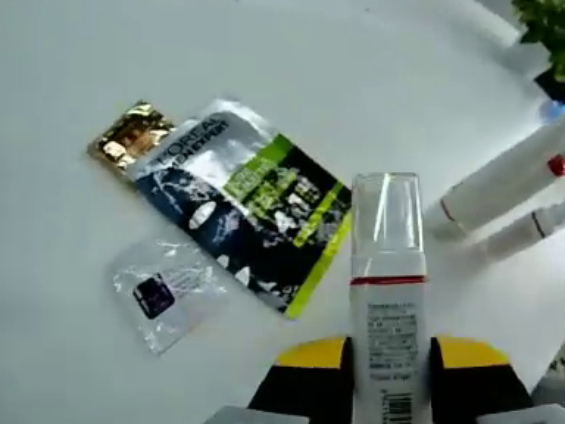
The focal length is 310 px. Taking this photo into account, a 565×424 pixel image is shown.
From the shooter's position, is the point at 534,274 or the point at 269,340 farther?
the point at 534,274

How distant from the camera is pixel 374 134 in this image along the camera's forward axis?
305 millimetres

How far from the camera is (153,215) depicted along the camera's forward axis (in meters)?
0.203

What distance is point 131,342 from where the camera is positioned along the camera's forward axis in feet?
0.537

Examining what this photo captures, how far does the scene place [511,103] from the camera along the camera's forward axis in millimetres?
517

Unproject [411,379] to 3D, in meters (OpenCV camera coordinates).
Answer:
(0.040, 0.059, 0.090)

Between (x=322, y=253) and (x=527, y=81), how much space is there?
0.945 metres

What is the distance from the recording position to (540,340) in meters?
0.249

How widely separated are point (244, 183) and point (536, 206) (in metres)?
0.436

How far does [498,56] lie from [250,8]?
747 mm

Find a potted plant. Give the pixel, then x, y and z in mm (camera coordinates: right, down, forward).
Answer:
(564, 37), at (733, -507, 493)

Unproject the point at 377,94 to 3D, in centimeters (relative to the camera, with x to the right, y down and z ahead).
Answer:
(10.7, -13.9, 33.8)

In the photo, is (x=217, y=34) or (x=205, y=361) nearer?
(x=205, y=361)

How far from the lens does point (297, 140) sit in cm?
26.9

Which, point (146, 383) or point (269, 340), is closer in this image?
point (146, 383)

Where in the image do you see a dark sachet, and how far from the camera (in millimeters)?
(249, 200), 228 millimeters

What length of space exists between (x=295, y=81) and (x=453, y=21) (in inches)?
26.34

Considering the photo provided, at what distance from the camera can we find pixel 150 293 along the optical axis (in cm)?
18.1

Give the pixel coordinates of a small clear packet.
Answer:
[164, 286]

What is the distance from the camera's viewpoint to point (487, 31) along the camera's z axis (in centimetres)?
76.3

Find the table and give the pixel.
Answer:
(53, 78)

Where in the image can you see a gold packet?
(130, 133)
